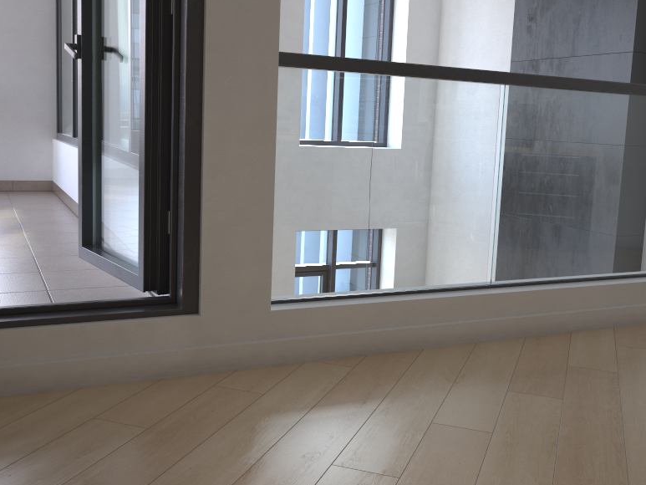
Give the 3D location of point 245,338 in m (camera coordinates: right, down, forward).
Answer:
(-0.27, 0.33, 2.60)

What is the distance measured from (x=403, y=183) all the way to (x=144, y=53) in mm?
1068

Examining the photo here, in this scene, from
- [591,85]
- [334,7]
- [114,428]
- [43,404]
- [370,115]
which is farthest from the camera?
[334,7]

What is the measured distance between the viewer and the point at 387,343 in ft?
9.30

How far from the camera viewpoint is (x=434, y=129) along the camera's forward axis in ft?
9.50

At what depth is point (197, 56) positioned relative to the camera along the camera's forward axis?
240cm

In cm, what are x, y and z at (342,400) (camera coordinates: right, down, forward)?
(6, 50, 234)

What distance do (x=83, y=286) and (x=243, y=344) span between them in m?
1.08

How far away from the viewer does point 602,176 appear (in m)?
3.31

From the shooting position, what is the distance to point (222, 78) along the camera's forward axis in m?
2.42

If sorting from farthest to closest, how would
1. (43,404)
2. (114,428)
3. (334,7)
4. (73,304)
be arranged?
(334,7), (73,304), (43,404), (114,428)

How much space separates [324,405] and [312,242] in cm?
67

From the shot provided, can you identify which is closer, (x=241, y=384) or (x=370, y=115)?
(x=241, y=384)

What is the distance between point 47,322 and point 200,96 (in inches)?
33.9

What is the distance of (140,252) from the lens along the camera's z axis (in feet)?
8.61

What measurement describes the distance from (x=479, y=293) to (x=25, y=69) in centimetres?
546

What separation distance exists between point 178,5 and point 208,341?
1.12 metres

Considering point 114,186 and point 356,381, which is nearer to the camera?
point 356,381

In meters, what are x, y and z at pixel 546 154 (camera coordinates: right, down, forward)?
(0.96, -0.38, 3.15)

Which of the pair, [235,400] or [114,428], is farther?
[235,400]

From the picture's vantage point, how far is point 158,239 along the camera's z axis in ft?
8.58

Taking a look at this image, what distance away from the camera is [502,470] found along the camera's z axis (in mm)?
1903

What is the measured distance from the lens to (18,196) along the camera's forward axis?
21.6 feet
